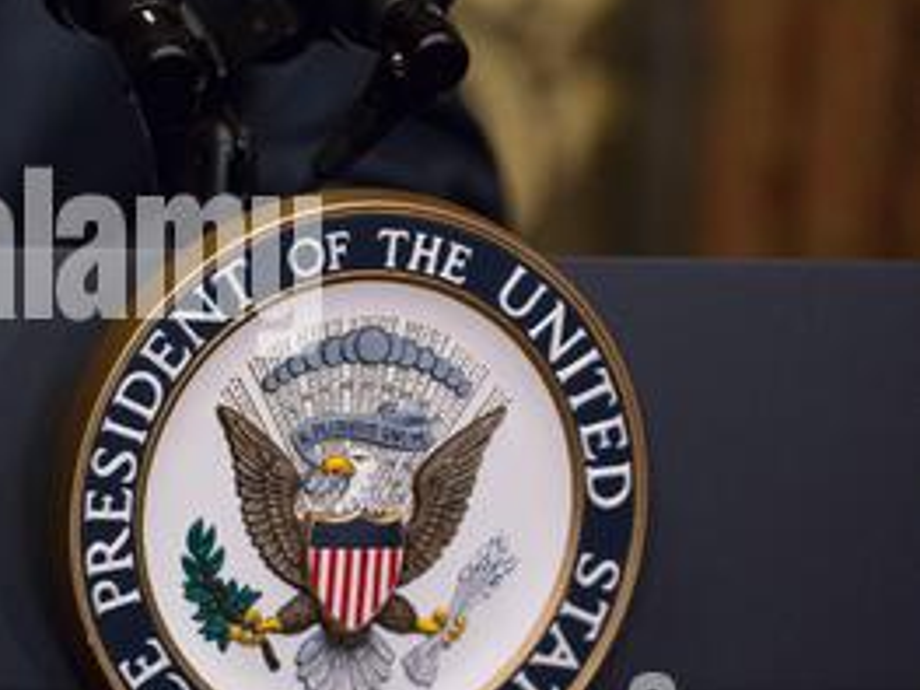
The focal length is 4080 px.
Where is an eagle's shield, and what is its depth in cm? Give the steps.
Location: (355, 569)
Edges: (341, 628), (369, 520)
Apparent size = sqrt((369 - 341)^2 + (628 - 520)^2) = 112 px
Physical size: about 5.7 cm
Depth = focal length * physical size / apparent size = 4080 * 5.7 / 112 = 207.6 cm
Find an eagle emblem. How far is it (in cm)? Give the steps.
Location: (344, 513)
Edges: (299, 681), (400, 337)
Apparent size = sqrt((400 - 299)^2 + (681 - 337)^2) = 359 px
Physical size: about 18.2 cm
Depth = focal length * physical size / apparent size = 4080 * 18.2 / 359 = 206.8 cm
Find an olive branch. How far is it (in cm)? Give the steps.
Location: (222, 597)
Edges: (190, 527), (271, 667)
Apparent size = sqrt((271 - 190)^2 + (667 - 527)^2) = 162 px
Physical size: about 8.2 cm
Depth = focal length * physical size / apparent size = 4080 * 8.2 / 162 = 206.5 cm
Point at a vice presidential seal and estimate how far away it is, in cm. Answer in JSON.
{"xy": [355, 506], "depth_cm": 208.0}
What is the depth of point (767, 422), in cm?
216.2
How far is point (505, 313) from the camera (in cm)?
210.0
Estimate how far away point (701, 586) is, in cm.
216.0
